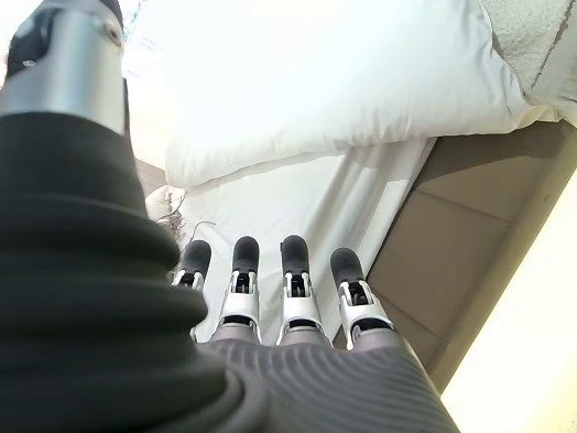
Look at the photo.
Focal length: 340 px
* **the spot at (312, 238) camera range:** 650 millimetres
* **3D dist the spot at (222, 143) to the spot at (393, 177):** 468 millimetres
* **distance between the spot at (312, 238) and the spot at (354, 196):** 108 millimetres
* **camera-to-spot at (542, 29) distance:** 517 millimetres
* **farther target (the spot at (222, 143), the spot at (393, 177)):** the spot at (222, 143)
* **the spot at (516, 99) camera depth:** 503 millimetres
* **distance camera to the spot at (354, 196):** 650 millimetres
